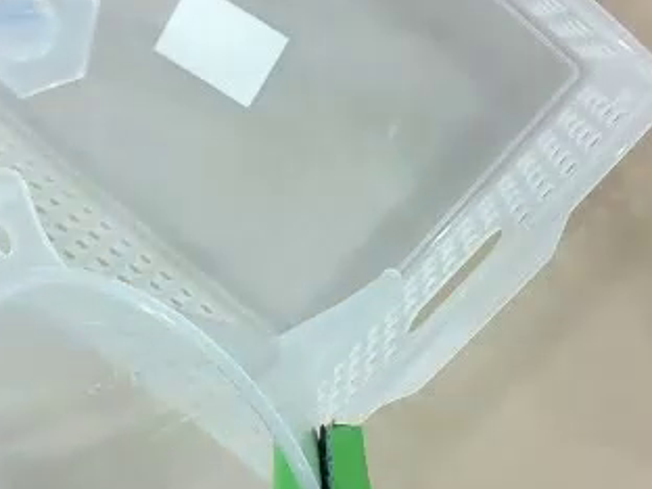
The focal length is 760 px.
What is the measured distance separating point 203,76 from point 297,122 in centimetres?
4.6

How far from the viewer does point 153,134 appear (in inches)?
13.22

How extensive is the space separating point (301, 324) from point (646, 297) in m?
0.155

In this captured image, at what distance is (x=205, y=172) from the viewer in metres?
0.337

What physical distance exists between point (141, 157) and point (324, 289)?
104 millimetres

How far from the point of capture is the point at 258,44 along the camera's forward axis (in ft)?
1.035

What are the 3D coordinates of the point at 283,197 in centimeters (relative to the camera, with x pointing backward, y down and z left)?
(-33.5, -2.1, 1.9)

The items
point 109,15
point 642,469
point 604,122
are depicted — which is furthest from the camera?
point 642,469

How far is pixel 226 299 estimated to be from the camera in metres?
0.353

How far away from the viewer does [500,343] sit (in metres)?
0.338

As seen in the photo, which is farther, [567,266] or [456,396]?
[456,396]

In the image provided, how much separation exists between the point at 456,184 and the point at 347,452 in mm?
206

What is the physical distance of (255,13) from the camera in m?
0.311

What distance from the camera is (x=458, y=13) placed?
297 millimetres

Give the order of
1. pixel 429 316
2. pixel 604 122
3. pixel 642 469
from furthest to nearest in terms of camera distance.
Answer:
pixel 642 469 > pixel 429 316 > pixel 604 122

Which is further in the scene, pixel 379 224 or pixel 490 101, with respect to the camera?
pixel 379 224

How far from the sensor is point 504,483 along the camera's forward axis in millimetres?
362

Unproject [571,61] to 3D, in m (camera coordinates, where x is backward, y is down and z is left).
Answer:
(-0.295, -0.075, -0.101)

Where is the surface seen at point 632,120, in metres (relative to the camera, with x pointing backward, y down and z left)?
(-0.230, -0.040, -0.099)

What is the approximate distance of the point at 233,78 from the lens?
32.2cm

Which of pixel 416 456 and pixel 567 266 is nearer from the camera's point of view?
pixel 567 266

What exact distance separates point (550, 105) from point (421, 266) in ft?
0.289

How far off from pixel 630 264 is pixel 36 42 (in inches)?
11.01
